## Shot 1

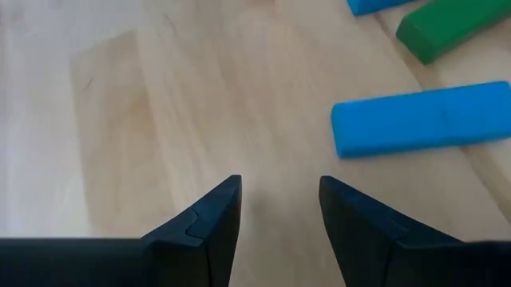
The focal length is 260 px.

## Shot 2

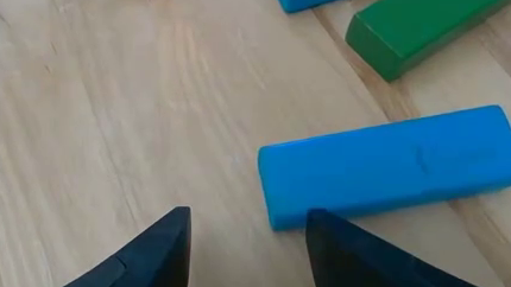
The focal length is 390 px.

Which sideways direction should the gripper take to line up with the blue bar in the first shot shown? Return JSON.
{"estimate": "right"}
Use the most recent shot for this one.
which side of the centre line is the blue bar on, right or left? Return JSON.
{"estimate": "right"}
